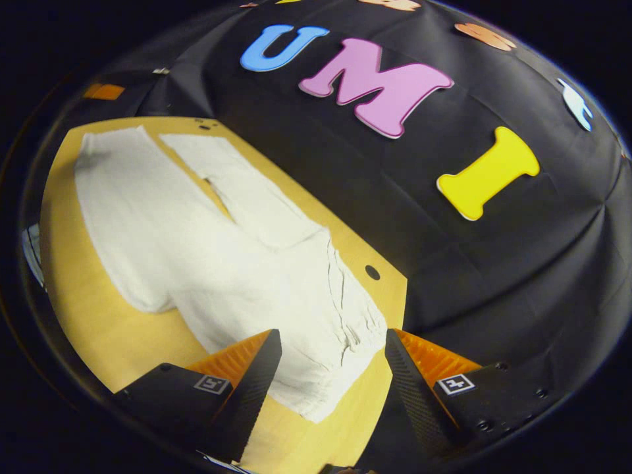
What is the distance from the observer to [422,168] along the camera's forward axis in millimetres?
495

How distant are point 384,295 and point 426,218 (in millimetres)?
289

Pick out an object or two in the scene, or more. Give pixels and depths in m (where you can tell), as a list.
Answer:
- table (102, 329)
- waist (346, 329): 0.344 m
- trousers (194, 243): 0.298 m

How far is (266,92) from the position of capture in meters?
0.545

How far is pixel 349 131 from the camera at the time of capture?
53.7cm

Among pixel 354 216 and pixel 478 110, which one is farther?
pixel 354 216

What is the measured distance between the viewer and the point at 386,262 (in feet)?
2.310

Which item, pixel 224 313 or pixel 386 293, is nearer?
pixel 224 313

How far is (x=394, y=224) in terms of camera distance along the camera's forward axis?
0.628 metres

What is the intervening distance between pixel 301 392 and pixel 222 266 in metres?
0.238

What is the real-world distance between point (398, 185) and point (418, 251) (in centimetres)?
25.9

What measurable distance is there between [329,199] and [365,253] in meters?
0.232

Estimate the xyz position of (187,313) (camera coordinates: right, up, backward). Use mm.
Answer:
(-167, -107, -216)

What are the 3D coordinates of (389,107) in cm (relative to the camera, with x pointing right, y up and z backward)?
(18.7, 39.9, -44.1)

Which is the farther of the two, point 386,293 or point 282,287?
point 386,293

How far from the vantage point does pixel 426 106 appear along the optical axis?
395 millimetres

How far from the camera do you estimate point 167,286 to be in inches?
8.77

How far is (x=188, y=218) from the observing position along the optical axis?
323mm
